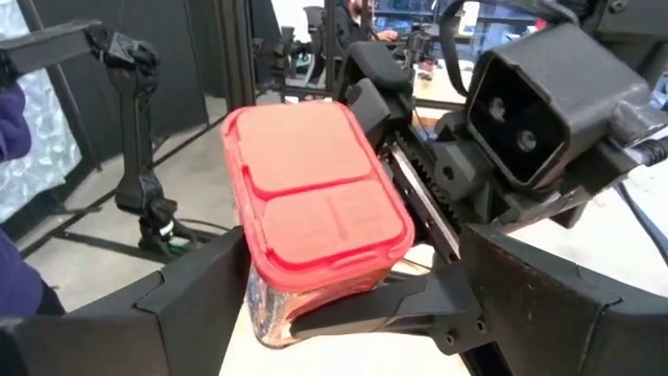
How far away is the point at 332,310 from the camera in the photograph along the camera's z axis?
0.371 ft

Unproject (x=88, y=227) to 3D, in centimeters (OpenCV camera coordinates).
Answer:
(-152.4, 24.8, 209.9)

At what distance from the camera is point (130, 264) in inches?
72.67

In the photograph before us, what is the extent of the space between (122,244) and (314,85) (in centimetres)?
145.4

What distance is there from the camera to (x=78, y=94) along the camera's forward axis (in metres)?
2.231

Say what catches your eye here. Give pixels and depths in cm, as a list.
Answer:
- tin (312, 209): 8.7 cm

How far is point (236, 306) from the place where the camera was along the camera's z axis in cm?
9.4

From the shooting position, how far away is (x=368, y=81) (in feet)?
0.541

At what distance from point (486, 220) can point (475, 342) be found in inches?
1.94

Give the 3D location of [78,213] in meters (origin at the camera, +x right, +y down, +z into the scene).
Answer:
(-1.636, 0.169, 2.169)

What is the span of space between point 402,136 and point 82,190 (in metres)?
2.869

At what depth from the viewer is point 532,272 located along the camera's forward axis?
0.080 meters

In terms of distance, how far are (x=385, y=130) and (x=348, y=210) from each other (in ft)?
0.288

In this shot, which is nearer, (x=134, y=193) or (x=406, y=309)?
(x=406, y=309)

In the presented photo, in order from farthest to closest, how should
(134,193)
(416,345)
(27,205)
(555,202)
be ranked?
1. (27,205)
2. (134,193)
3. (416,345)
4. (555,202)

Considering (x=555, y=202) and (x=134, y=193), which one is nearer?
(x=555, y=202)

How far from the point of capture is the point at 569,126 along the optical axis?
10.4 cm

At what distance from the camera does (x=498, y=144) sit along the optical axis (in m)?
0.135
